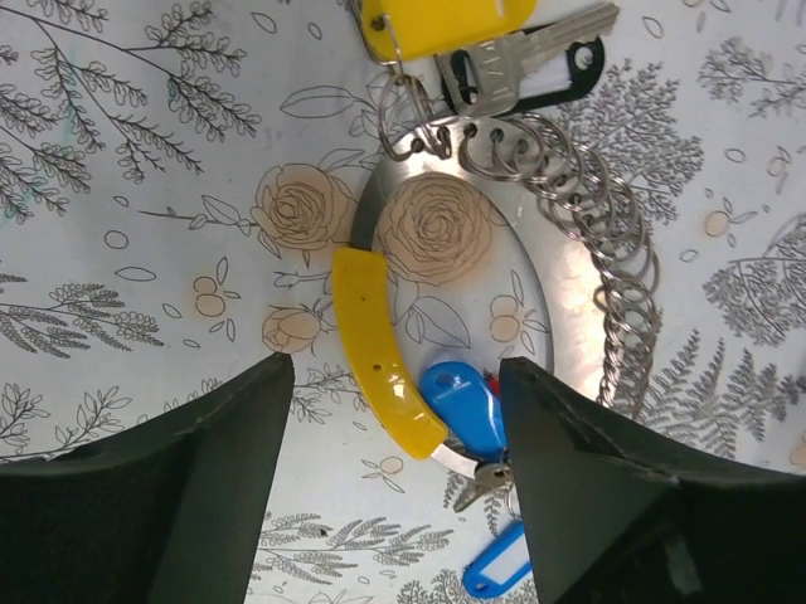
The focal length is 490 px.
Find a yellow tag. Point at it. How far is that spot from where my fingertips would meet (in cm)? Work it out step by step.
Where the fingertips would meet: at (393, 369), depth: about 14.9 cm
Yellow tag: at (430, 28), depth: about 12.9 cm
Forward = object depth - fingertip depth = 12.9 - 14.9 = -2.0 cm
Right of the fingertips: about 1.0 cm
Down from the fingertips: about -9.3 cm
Straight-line distance = sqrt(forward^2 + right^2 + down^2) = sqrt((-2.0)^2 + 1.0^2 + (-9.3)^2) = 9.6 cm
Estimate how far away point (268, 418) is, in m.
0.12
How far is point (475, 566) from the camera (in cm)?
20.5
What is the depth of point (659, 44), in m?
0.14
